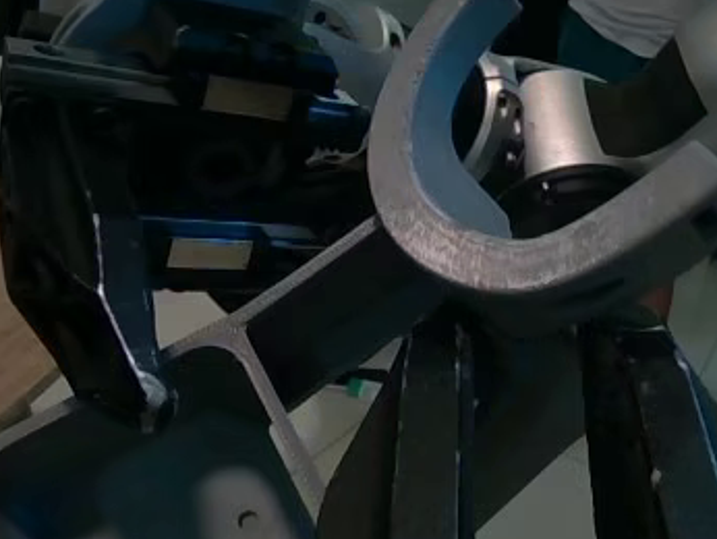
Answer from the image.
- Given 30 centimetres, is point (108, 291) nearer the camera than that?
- yes
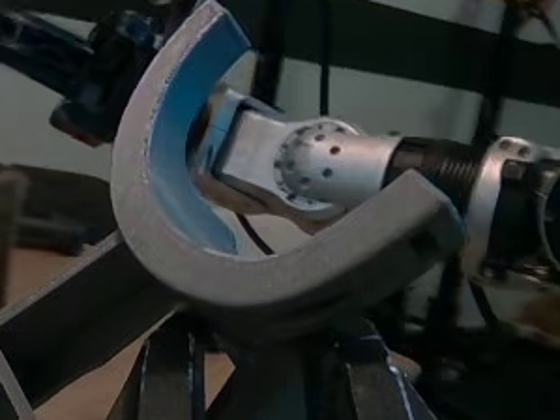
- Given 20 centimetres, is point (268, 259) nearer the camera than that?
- yes
